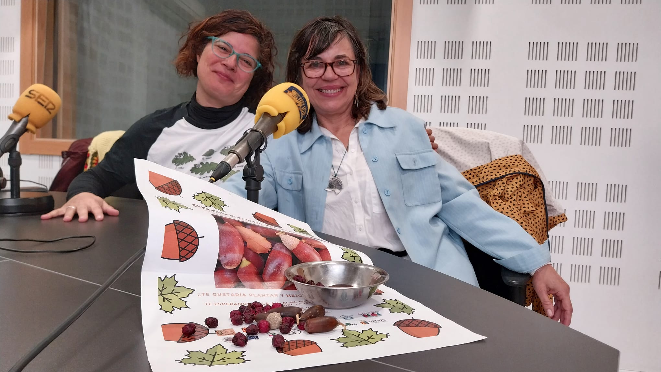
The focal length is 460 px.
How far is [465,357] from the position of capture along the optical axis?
1.65 ft

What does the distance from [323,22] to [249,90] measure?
63 centimetres

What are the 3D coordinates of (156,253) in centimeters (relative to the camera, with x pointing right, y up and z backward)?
(-28, -11, -73)

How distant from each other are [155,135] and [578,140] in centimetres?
220

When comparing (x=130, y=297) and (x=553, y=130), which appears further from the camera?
(x=553, y=130)

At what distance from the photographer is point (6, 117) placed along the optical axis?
3.18 meters

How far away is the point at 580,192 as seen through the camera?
2555 millimetres

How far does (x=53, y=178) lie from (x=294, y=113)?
2.80 m

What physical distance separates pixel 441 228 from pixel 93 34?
287 cm

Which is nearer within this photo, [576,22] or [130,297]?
[130,297]

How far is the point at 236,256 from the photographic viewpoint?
2.60 ft

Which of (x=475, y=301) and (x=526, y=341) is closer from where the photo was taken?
(x=526, y=341)

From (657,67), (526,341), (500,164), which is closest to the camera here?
(526,341)

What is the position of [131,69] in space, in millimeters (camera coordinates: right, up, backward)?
(-1351, 788, -3107)

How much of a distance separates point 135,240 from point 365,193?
0.71m

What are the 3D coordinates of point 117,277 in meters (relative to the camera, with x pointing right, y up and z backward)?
(-0.35, -0.15, -0.74)

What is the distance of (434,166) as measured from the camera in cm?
148

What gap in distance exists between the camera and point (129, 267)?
812mm

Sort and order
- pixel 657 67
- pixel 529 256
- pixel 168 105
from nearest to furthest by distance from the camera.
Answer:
1. pixel 529 256
2. pixel 657 67
3. pixel 168 105

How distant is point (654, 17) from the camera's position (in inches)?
95.3

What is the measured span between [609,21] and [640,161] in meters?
0.78

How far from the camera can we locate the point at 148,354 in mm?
481

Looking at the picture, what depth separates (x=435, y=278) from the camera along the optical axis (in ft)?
2.68
